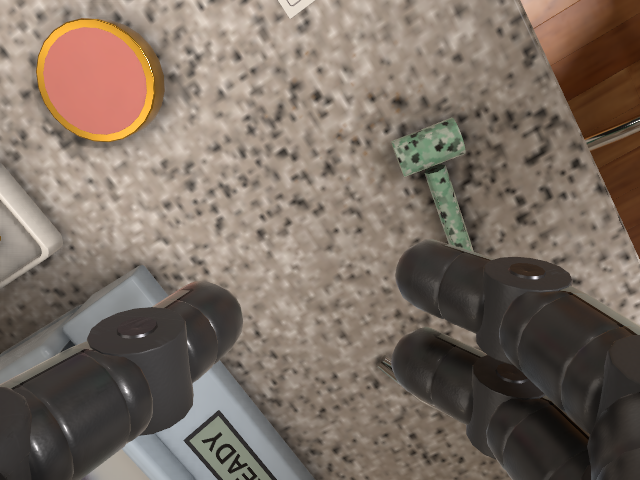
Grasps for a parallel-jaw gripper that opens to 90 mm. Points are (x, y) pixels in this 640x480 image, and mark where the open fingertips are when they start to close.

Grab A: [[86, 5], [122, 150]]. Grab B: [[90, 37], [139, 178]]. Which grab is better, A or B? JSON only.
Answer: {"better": "A", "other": "finger_hits_object"}

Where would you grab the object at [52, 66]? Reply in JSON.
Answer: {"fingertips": [[83, 3], [126, 151]]}

